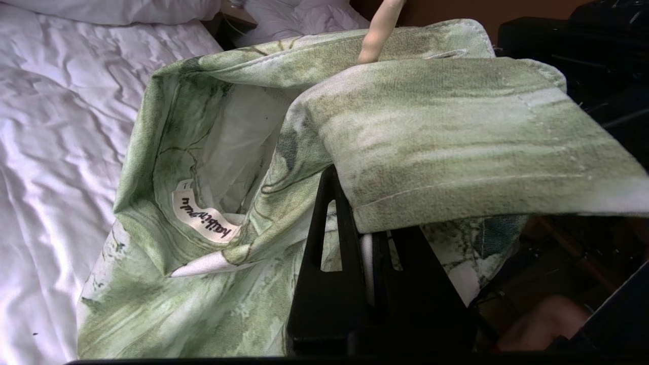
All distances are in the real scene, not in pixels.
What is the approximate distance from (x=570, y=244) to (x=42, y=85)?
1224mm

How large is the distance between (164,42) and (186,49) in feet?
0.199

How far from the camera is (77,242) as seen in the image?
1.285ft

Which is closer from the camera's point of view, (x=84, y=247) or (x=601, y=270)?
(x=84, y=247)

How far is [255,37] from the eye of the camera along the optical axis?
5.442 ft

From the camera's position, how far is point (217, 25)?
5.339 feet

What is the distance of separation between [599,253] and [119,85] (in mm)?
1302

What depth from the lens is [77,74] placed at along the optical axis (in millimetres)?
591

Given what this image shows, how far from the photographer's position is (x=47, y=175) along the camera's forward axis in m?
0.431

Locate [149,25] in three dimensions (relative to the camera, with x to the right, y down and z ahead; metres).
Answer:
(-0.453, -0.420, 0.848)

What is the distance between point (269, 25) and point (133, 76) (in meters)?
1.115

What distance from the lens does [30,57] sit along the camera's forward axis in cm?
56.4

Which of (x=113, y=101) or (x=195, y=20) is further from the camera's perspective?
(x=195, y=20)

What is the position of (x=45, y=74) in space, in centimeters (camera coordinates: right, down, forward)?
(-47.2, -19.1, 55.4)

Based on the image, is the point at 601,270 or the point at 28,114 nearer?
the point at 28,114

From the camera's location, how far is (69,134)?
1.609ft

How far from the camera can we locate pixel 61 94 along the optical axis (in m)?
0.538

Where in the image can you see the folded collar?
(456, 137)
